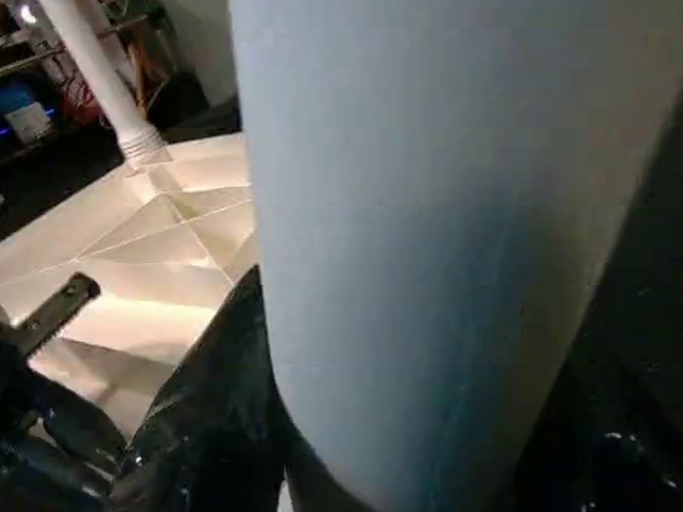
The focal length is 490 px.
Q: What depth would a depth sensor at the camera report for the leg @ [450, 198]? (in cm) Use a full sentence.
A: The range from the camera to the leg @ [450, 198] is 4.6 cm.
Q: I need to know which of point [248, 448] and point [554, 63] is farther from the camera. Use a full sentence.
A: Between point [248, 448] and point [554, 63], the greater distance from the camera belongs to point [248, 448].
Q: Give me the range from the camera to point [292, 348]. (in cm) Tell me briefly.
A: Measured from the camera, point [292, 348] is 6.5 cm away.
Q: Looking at this photo, what's the depth of point [425, 369]? (in cm) Tell me briefly.
A: The camera depth at point [425, 369] is 5.6 cm.
